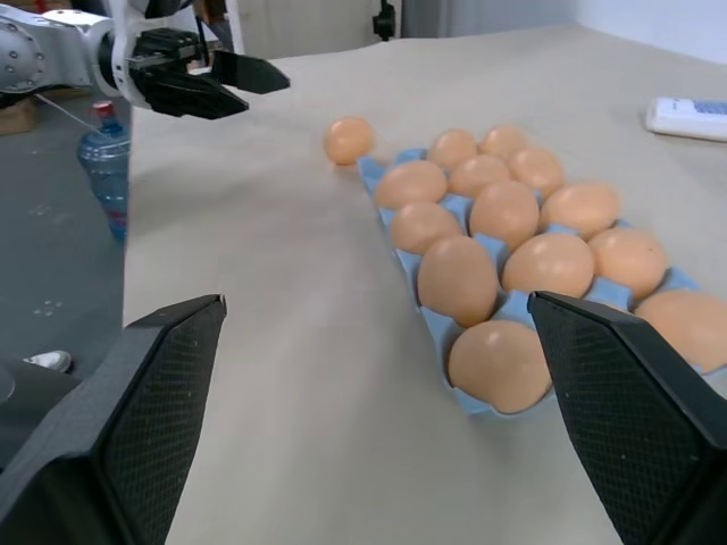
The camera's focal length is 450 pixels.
What's the range from the camera to pixel (140,400) in cm?
Answer:
6.4 centimeters.
Find the distance between pixel (167,400) and the carton at pixel (400,258). Report lengths in cm.
Answer:
18.8 centimeters.
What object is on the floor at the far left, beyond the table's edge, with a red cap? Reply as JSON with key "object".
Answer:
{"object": "large blue plastic water bottle"}
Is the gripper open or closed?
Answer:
The gripper is open.
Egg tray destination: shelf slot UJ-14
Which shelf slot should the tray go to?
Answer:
Slot UJ-14
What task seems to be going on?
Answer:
Placing eggs in a tray
